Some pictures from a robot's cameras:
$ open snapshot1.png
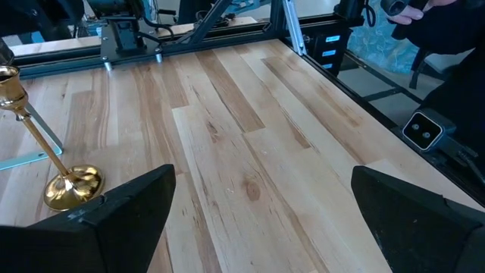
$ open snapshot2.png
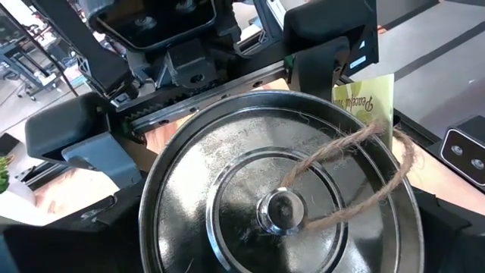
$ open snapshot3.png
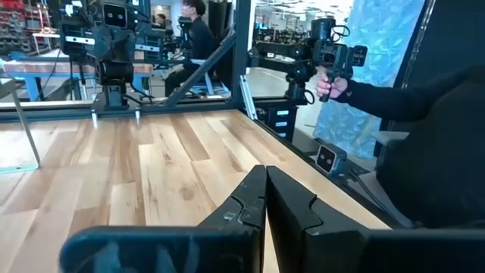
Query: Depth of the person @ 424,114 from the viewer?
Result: 731 millimetres.
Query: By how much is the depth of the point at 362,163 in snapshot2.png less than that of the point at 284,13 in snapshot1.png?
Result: 526 millimetres.
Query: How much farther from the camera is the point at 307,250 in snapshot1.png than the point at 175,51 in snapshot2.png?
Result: 141 millimetres.
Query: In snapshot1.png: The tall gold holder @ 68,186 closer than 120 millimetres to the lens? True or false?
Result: False.
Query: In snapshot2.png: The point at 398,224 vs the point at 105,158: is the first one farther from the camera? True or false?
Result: False.
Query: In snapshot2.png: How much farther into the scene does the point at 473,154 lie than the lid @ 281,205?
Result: 134 millimetres.
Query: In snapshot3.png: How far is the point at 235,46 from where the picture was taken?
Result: 747 millimetres.
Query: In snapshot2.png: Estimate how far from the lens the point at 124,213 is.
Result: 65 millimetres.
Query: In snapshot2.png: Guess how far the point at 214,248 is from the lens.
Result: 71 millimetres.
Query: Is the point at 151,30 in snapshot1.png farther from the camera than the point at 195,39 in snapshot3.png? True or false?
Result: False.
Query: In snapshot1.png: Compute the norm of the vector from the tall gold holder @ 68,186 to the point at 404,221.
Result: 345 millimetres.
